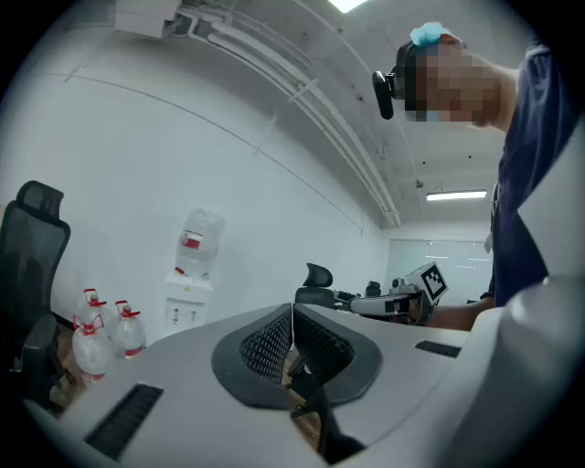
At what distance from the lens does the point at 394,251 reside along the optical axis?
313.1 centimetres

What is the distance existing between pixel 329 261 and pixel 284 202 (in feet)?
3.593

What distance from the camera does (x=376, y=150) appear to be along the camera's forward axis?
2077mm

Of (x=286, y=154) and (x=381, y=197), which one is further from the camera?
(x=381, y=197)

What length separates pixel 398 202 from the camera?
9.838 ft

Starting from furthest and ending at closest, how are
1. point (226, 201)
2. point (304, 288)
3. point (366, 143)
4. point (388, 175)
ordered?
point (388, 175)
point (366, 143)
point (226, 201)
point (304, 288)

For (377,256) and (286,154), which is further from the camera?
(377,256)

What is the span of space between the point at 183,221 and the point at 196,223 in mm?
245

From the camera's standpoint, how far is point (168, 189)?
0.771 m

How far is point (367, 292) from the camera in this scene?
2856 mm

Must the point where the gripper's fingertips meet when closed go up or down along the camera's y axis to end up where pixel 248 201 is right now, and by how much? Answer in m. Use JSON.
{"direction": "up", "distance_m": 0.359}

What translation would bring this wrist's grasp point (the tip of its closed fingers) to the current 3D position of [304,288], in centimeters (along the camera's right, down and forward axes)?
(7.3, 28.5, 73.5)

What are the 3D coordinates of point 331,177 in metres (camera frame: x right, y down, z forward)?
(0.611, -0.901, 2.010)

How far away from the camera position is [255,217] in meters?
1.238

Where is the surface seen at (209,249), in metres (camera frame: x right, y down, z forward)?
(-0.529, 0.093, 0.807)

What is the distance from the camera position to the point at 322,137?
6.151 feet

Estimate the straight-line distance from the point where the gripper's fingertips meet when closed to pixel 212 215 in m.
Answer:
0.877

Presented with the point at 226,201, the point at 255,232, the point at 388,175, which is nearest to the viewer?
the point at 226,201

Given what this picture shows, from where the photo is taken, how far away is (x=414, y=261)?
2.715m

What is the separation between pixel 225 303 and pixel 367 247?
9.680 ft

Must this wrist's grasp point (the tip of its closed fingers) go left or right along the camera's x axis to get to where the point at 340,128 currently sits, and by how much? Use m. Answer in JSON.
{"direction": "right", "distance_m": 0.572}

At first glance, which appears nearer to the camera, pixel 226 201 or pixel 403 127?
pixel 226 201

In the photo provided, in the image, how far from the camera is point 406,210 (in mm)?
3079

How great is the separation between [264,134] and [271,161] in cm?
30.7

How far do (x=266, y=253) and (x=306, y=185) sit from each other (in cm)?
97.8

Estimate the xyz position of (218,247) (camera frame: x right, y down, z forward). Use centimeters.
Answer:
(-59.3, 9.4, 102.5)

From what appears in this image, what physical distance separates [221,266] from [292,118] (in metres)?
1.941
